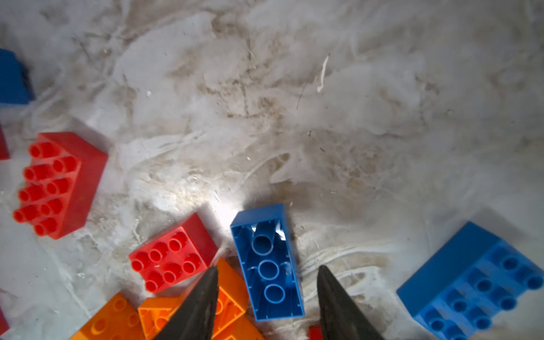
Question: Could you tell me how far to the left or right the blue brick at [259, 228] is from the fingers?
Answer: 0.004 meters left

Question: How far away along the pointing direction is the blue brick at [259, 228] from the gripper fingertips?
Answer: 0.026 meters

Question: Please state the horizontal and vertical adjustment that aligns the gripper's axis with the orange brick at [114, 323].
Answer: 0.115 meters left / 0.076 meters down

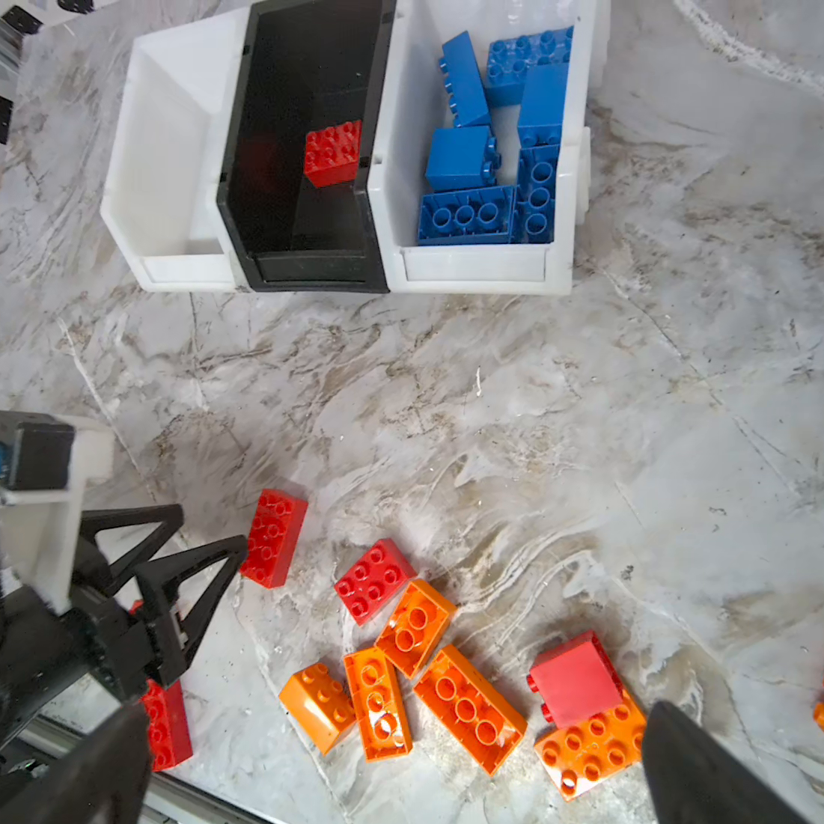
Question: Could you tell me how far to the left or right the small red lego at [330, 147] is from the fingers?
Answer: 0.047 meters left

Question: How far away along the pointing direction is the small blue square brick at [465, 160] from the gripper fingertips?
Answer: 0.309 meters

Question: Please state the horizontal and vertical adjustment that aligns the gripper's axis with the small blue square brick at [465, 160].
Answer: 0.048 meters right / 0.095 meters up

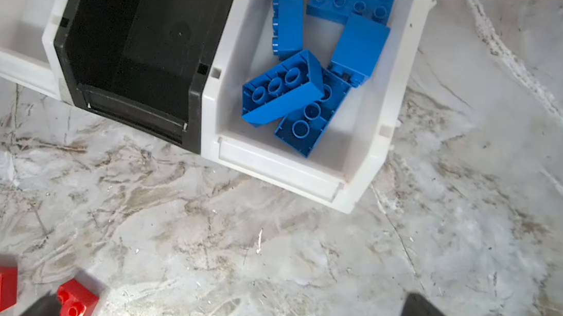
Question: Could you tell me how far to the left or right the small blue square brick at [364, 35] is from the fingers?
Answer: 0.102 meters right

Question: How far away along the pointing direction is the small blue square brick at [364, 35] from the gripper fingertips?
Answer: 0.194 meters

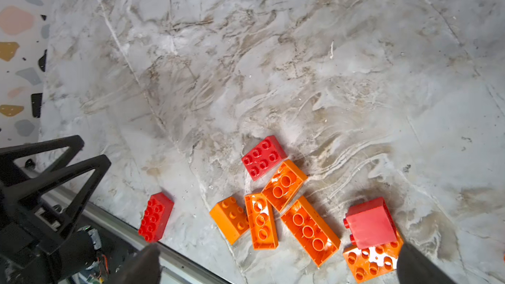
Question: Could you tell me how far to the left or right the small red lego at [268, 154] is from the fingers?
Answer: 0.010 meters left

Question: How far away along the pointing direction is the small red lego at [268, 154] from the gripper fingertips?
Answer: 0.183 meters

